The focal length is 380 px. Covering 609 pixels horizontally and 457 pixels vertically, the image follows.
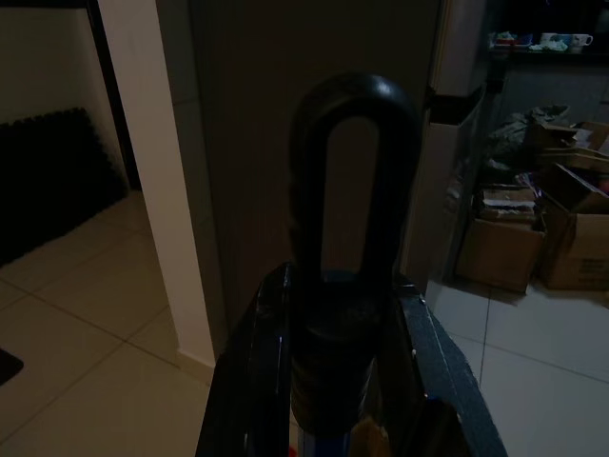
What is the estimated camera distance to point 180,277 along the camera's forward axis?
89.1cm

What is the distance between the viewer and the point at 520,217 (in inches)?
49.78

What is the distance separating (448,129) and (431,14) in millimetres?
153

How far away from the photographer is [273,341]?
7.2 centimetres

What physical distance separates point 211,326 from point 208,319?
23mm

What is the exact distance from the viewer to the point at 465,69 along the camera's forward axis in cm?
53.2

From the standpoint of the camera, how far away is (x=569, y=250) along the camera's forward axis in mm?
1273

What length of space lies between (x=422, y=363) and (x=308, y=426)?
5.3 centimetres

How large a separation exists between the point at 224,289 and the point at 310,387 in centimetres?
86.5

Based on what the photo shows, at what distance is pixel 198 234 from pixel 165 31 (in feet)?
1.29

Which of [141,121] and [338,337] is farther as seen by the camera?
[141,121]

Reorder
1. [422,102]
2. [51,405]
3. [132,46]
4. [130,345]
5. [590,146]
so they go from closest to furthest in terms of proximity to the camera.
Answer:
[422,102] → [132,46] → [51,405] → [130,345] → [590,146]

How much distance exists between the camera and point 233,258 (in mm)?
875

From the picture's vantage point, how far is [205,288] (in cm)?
87.5

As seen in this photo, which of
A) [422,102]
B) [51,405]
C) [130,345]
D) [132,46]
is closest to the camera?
[422,102]

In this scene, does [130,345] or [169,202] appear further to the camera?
[130,345]

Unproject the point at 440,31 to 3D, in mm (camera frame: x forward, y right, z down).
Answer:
(484, 172, -255)

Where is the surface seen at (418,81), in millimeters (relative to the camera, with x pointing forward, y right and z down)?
(518, 154, -204)

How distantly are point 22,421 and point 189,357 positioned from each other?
16.54 inches

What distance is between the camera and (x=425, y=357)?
69 mm

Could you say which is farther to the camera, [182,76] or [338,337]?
[182,76]

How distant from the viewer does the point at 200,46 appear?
2.137 feet

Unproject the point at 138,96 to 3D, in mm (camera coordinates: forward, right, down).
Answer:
(687, -307, -243)
